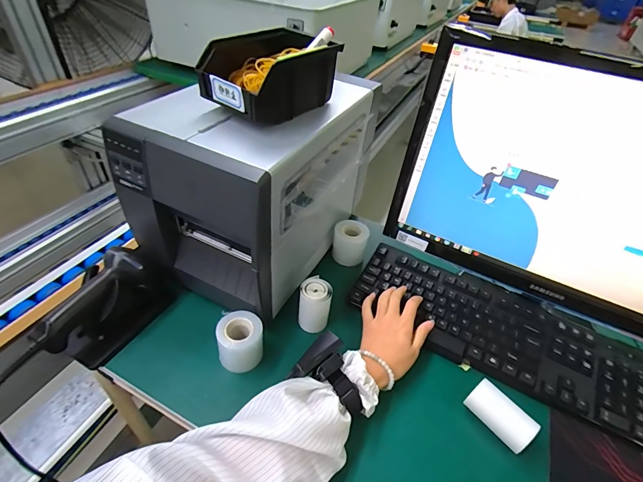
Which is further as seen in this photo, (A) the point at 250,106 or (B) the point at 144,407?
(B) the point at 144,407

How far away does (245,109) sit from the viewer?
0.404m

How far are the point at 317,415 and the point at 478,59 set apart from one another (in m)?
0.450

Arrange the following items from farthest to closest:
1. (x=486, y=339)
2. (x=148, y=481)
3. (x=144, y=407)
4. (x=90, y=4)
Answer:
(x=90, y=4)
(x=144, y=407)
(x=486, y=339)
(x=148, y=481)

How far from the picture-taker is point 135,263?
0.474 meters

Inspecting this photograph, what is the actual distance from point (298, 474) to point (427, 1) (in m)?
2.171

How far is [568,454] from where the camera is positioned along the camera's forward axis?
0.435 metres

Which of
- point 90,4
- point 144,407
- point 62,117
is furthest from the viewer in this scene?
point 90,4

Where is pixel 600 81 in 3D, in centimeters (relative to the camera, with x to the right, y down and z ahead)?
(30.3, -17.2, 37.8)

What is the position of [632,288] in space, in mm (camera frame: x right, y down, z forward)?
(404, 62, 452)

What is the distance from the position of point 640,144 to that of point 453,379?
366 millimetres

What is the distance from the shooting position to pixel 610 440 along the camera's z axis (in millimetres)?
448

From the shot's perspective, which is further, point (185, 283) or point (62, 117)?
point (62, 117)

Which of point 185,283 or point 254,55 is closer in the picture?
point 254,55

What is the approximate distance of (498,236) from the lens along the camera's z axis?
0.512 meters

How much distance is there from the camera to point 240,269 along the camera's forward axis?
1.569 ft

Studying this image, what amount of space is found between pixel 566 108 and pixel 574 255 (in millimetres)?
196

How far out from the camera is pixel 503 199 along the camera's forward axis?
482 mm

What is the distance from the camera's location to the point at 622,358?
1.633 ft

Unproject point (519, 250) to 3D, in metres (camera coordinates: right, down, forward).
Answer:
(0.288, 0.014, 0.507)

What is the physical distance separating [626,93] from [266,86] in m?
0.390

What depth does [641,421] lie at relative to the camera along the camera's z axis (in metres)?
0.439

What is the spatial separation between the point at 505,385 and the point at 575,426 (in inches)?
3.49
